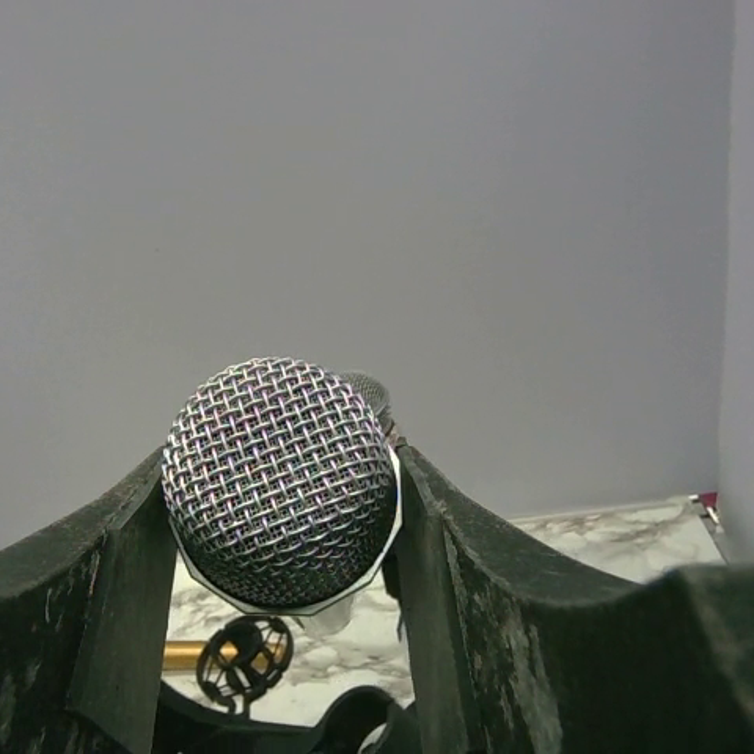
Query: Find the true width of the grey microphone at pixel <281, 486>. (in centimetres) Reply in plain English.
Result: My estimate is 4.6 centimeters.
